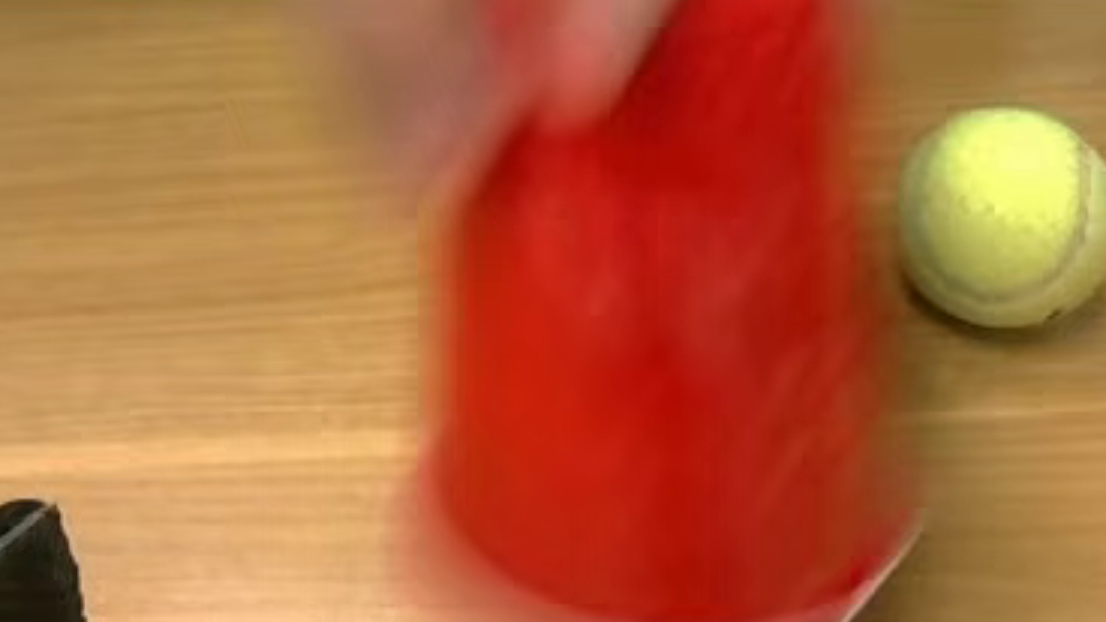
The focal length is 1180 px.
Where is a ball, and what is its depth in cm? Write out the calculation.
Position in the image: (1008, 217)
Endpoints: (1008, 106), (1008, 332)
Apparent size = 332 - 106 = 226 px
Actual size ≈ 6.4 cm
Depth = focal length × actual size / apparent size = 1180 × 6.4 / 226 = 33.4 cm
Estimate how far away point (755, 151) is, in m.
0.180
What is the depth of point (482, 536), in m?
0.207
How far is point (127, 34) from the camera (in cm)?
51.6
